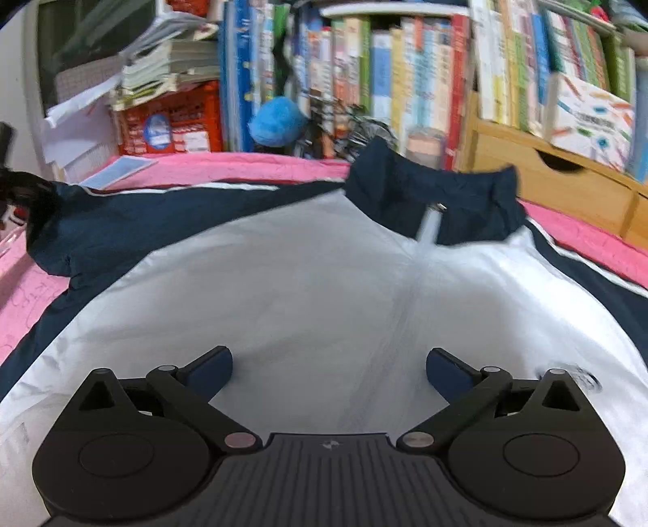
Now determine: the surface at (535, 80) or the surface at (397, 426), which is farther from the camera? The surface at (535, 80).
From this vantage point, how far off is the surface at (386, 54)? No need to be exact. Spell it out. Thirty-two centimetres.
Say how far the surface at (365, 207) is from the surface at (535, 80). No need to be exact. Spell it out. Thirty-one centimetres.
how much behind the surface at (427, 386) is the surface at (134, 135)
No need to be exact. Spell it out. Thirty-seven centimetres.
